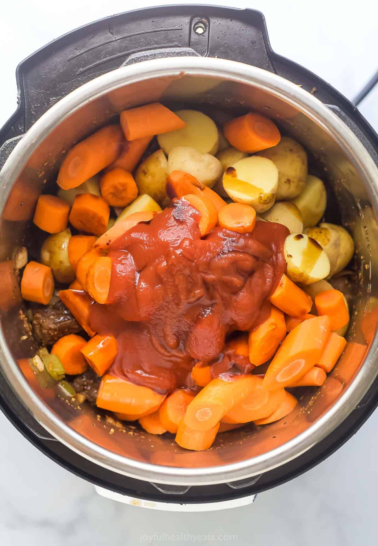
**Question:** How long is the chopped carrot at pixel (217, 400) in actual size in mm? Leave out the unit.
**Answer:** 57

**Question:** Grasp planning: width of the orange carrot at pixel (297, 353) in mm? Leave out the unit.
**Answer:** 27

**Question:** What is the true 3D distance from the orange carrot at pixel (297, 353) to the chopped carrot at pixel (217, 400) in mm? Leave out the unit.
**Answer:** 63

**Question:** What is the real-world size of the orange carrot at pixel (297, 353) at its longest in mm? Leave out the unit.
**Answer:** 64

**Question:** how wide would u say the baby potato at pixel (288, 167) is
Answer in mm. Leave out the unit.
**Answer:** 44

